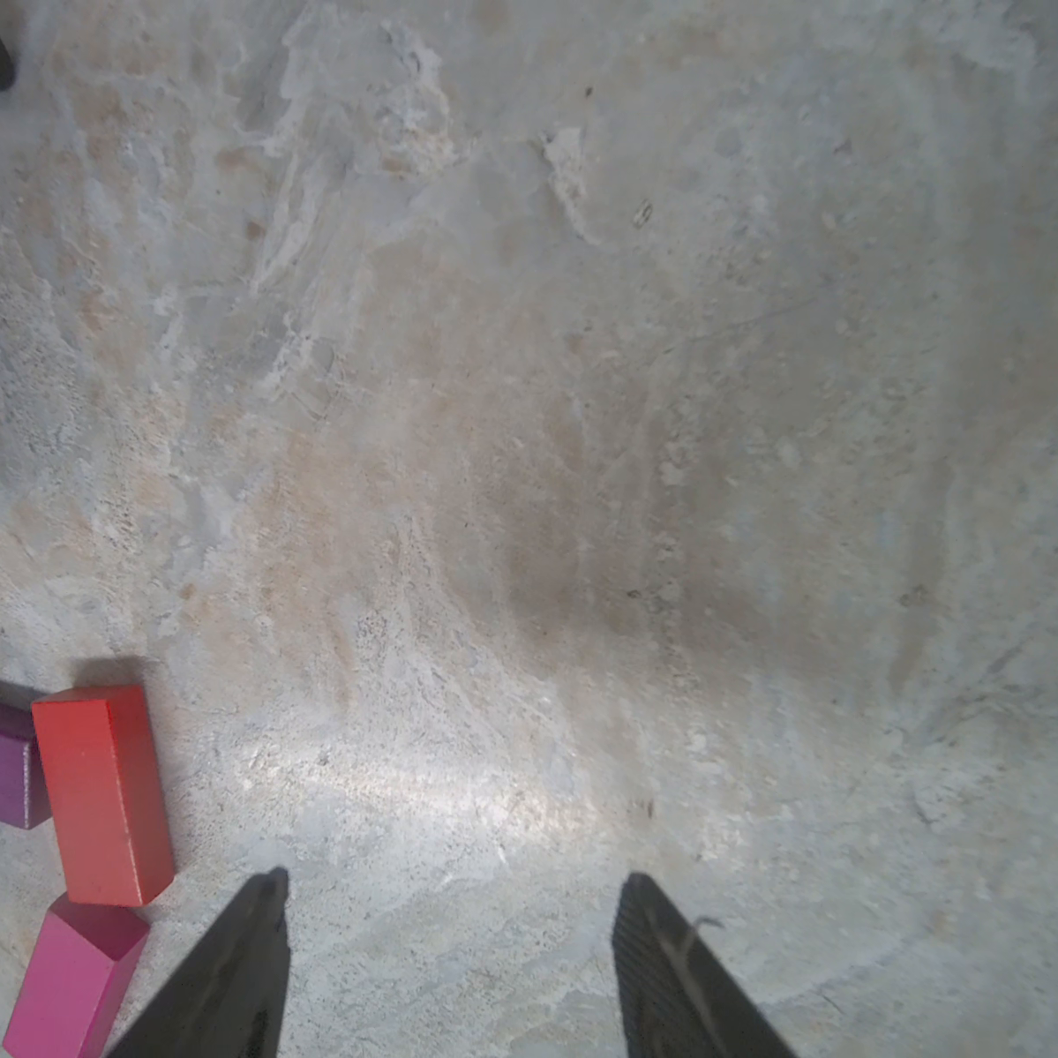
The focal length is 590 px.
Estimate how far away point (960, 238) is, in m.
0.12
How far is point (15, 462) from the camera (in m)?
0.19
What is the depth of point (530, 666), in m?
0.15
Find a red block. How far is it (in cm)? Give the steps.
Location: (92, 722)
Edges: (85, 688), (126, 906)
Apparent size = √((126 − 85)² + (906 − 688)²) = 222 px
True size ≈ 6.3 cm
Depth = focal length × true size / apparent size = 590 × 6.3 / 222 = 16.7 cm
